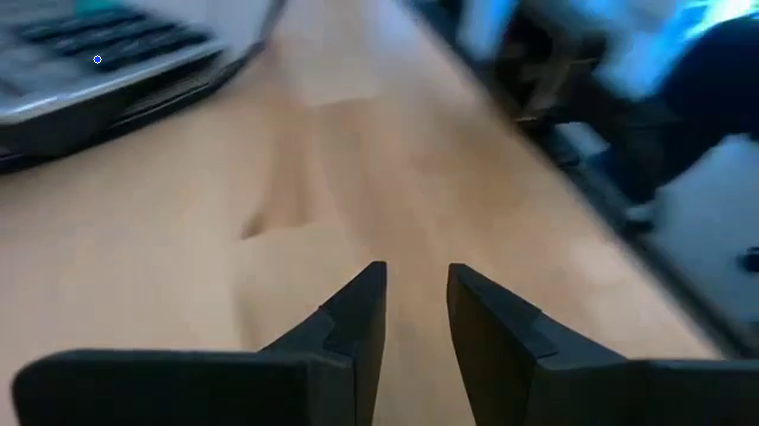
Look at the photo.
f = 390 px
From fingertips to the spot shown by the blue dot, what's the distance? 0.181 m.
